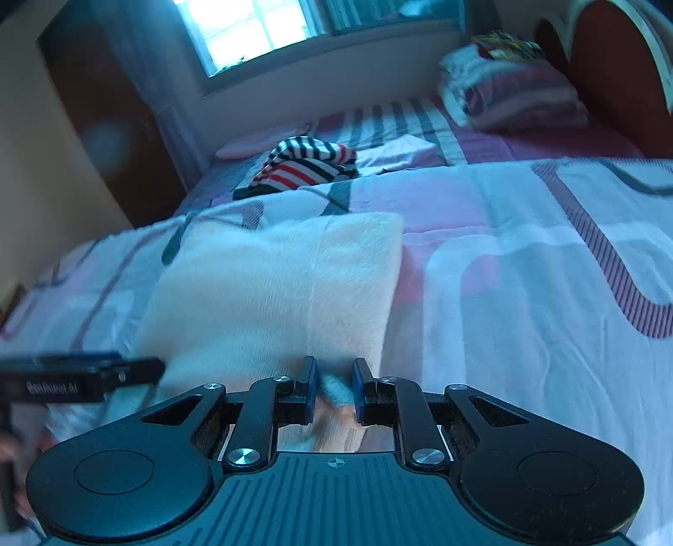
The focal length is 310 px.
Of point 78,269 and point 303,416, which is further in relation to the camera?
point 78,269

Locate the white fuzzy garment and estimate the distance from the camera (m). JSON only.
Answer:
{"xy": [274, 294], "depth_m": 0.169}

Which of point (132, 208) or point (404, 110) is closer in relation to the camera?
point (404, 110)

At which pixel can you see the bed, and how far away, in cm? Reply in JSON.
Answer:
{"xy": [526, 294], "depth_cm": 17.6}

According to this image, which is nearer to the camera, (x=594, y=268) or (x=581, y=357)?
(x=581, y=357)

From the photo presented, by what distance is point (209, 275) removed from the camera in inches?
8.33

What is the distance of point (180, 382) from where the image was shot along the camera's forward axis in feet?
0.52

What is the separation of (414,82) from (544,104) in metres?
0.83

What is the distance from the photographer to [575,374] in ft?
0.43

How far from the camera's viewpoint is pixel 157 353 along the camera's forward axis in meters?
0.20

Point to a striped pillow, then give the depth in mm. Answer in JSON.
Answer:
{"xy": [513, 97], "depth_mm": 797}

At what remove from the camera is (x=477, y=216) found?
239 millimetres

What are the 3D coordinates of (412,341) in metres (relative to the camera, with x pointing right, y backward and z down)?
(0.044, -0.178, 0.030)

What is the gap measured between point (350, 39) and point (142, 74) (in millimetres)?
1208

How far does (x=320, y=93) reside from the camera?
1.48m

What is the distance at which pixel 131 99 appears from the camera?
1.43 m

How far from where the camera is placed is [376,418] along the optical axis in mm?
91

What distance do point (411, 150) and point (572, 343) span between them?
2.783 ft

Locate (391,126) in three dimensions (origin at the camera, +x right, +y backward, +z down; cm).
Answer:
(22.8, -117.1, -69.0)

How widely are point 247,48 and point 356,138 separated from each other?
116.8 cm
